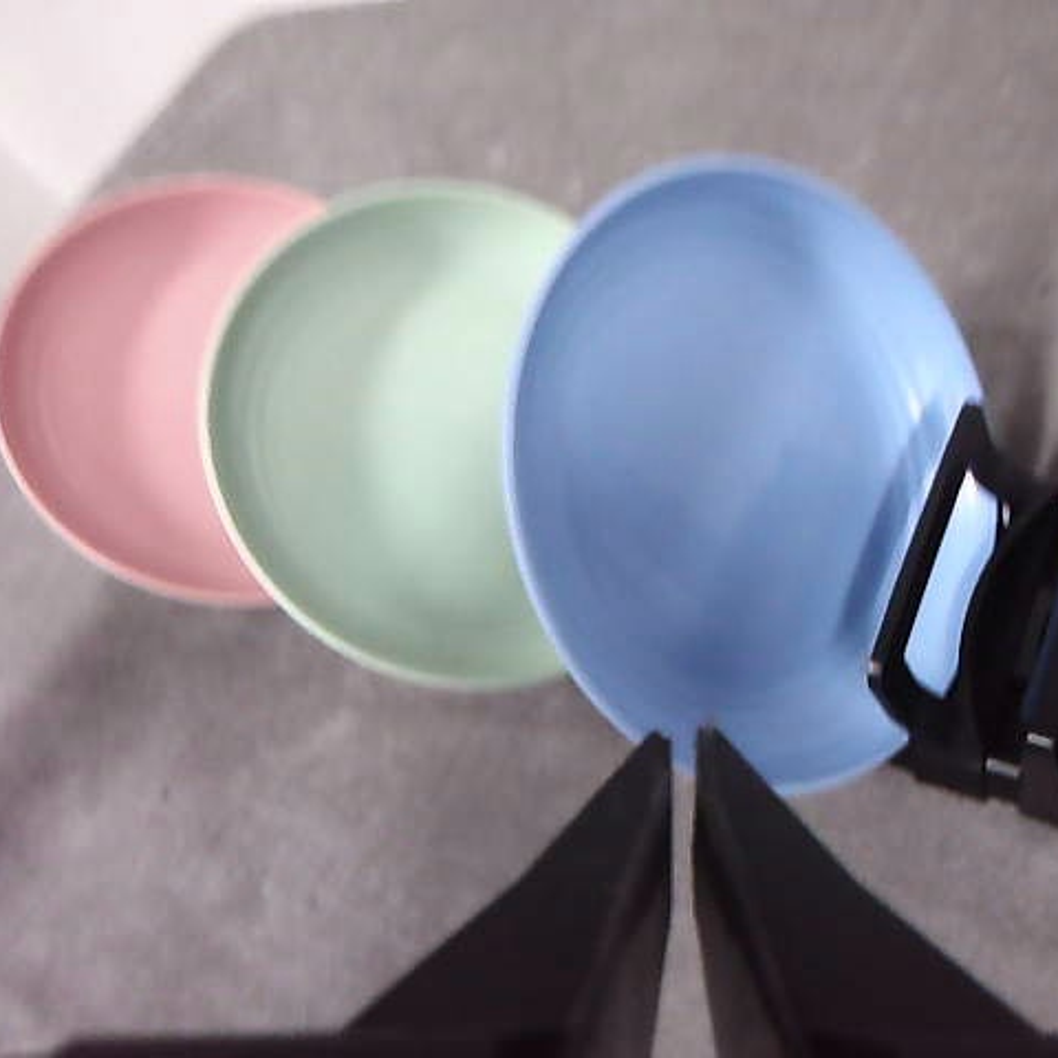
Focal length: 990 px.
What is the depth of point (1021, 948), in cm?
30.9
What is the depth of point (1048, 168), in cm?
47.1
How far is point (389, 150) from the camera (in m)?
0.702
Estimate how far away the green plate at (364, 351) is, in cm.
37.1
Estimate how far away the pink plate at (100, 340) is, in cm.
44.9
